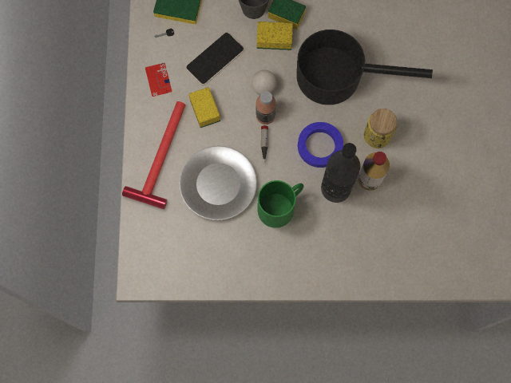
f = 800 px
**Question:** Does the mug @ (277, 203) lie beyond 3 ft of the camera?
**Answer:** Yep

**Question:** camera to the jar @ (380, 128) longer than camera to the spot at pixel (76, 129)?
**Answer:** Nope

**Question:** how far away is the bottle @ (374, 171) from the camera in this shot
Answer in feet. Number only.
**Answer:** 6.2

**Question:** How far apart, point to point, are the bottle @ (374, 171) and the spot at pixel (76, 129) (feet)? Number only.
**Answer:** 3.1

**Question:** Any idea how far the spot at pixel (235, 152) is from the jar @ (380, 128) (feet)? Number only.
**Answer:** 1.2

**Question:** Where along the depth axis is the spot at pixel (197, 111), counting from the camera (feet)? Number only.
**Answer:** 6.6

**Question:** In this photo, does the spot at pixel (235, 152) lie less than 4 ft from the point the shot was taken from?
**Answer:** Nope

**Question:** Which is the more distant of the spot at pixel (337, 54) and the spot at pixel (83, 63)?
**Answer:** spot at pixel (83, 63)

